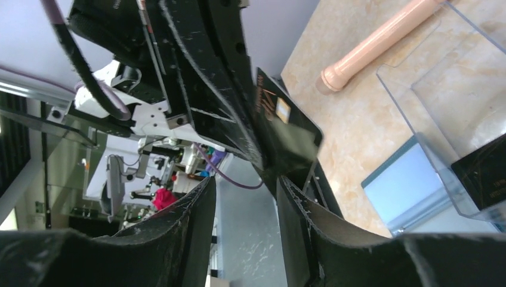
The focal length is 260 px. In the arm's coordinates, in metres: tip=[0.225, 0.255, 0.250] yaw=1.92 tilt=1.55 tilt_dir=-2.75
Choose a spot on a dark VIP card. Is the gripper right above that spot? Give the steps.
Dark VIP card: at (292, 137)
Where the gripper would land: (477, 239)
Error right in the image: about 0.039 m (as if seen from straight overhead; perspective puts the point's pixel left of the landing spot)
Error up in the image: about 0.006 m
Image right, in the arm's axes = (cos(yaw), sin(yaw)) = (cos(1.92), sin(1.92)) = (-0.342, 0.940)
Image up, in the arm's axes = (-sin(yaw), cos(yaw)) = (-0.940, -0.342)
Move = error right * image right + error up * image up = 0.039 * (-0.342, 0.940) + 0.006 * (-0.940, -0.342) = (-0.019, 0.035) m
Target = tip + move = (0.225, 0.255) + (-0.019, 0.035) = (0.206, 0.290) m
Length of the move = sqrt((-0.019)^2 + 0.035^2) = 0.040 m
Lined up (within 0.02 m)? 0.040 >= 0.02, so no
